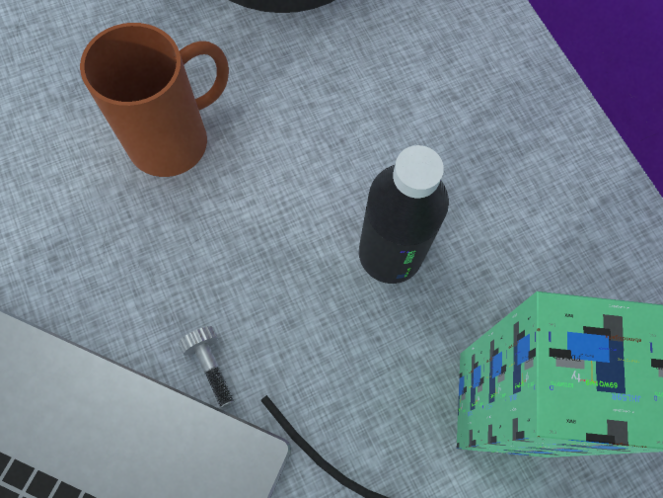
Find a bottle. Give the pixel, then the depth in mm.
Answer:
[404,215], 408 mm

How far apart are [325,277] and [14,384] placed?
0.813ft

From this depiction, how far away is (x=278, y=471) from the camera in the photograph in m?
0.466

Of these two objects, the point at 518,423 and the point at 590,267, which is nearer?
the point at 518,423

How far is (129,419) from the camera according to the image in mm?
477

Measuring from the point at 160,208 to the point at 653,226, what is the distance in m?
0.435

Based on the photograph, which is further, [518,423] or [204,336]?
[204,336]

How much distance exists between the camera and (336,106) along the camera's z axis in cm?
58.3

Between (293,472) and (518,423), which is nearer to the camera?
(518,423)

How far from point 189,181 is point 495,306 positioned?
0.284m

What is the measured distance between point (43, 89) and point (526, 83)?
0.446m

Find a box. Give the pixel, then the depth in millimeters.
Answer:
(569, 380), 311 millimeters

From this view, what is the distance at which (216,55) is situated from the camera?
50.2cm

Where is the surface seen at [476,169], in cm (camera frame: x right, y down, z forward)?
(13.1, -7.2, 56.4)

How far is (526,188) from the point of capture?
55.9cm

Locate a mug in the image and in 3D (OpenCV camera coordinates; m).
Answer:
[141, 72], at (-0.154, -0.143, 0.522)

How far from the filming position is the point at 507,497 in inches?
18.63

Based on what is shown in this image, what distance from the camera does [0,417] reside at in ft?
1.563

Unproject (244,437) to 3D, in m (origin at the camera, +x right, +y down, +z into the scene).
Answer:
(-0.065, 0.140, 0.474)

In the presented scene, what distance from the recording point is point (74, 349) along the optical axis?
0.494m

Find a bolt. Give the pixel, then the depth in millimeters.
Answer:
(207, 361), 484 millimeters
